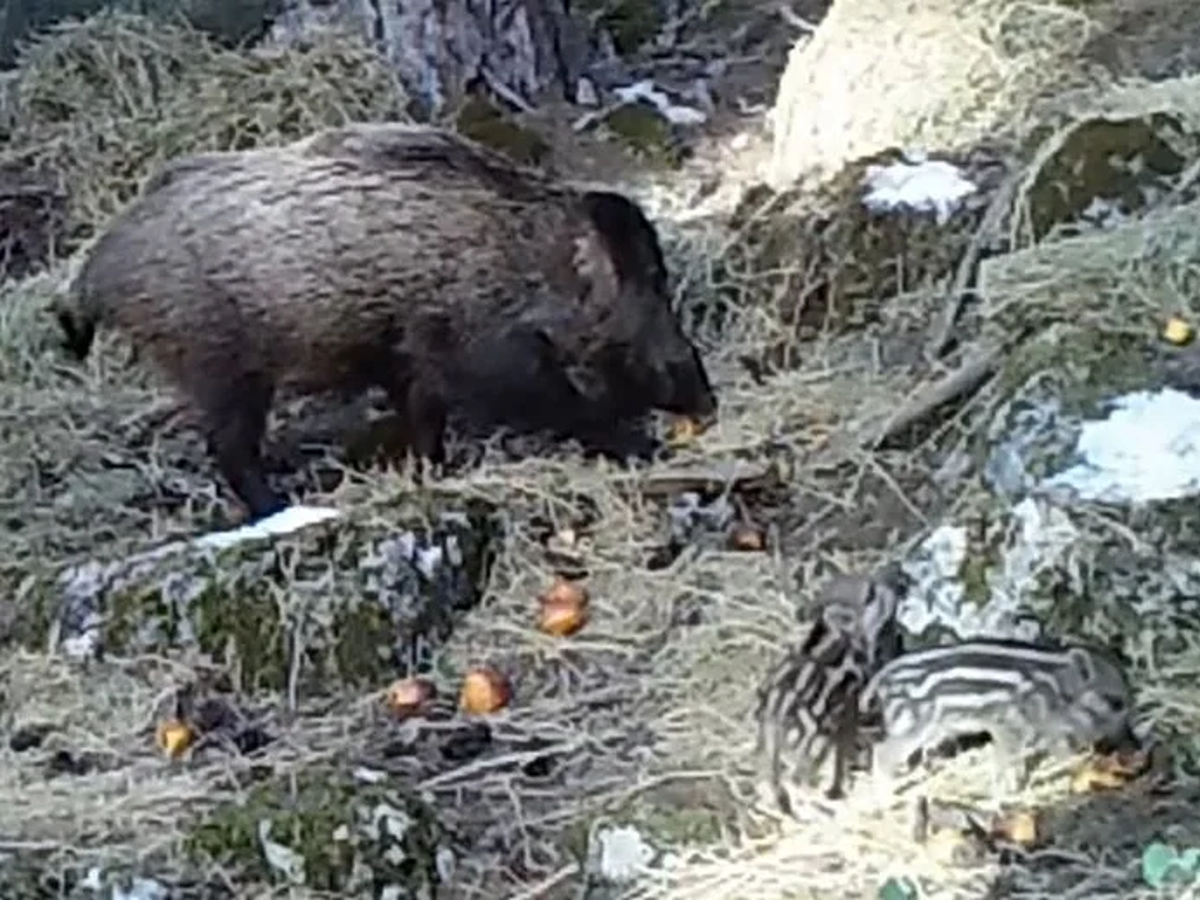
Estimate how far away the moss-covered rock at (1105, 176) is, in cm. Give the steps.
Endpoints: (1023, 192), (1184, 134)
True span ≈ 37.5 cm
Span in pixels = sqrt((1184 - 1023)^2 + (192 - 134)^2) = 171 px
Focal length ≈ 2920 px
Distance from the camera = focal length * true span / span in pixels = 2920 * 37.5 / 171 = 640.4 cm
